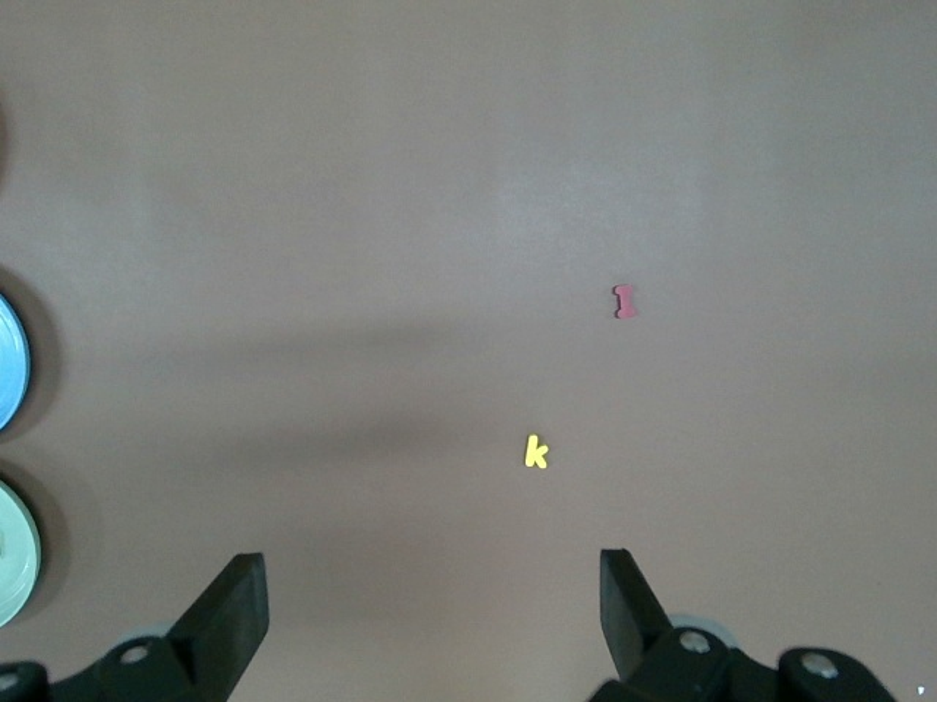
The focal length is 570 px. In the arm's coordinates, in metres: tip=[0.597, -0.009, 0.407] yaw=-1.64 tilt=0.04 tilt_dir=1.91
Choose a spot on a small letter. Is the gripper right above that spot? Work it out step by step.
Small letter: at (535, 454)
Spot straight below the gripper: (470, 359)
Gap right in the picture ≈ 0.064 m
Gap up in the picture ≈ -0.099 m
Picture right, in the arm's axes = (cos(yaw), sin(yaw)) = (cos(-1.64), sin(-1.64)) = (-0.069, -0.998)
Picture up, in the arm's axes = (-sin(yaw), cos(yaw)) = (0.998, -0.069)
Move = gap right × picture right + gap up × picture up = 0.064 × (-0.069, -0.998) + (-0.099) × (0.998, -0.069) = (-0.103, -0.057) m
Goal = tip + move = (0.597, -0.009) + (-0.103, -0.057) = (0.494, -0.066) m
Distance to move = √((-0.103)² + (-0.057)²) = 0.118 m
Lined up (within 0.02 m)? 0.118 ≥ 0.02, so no
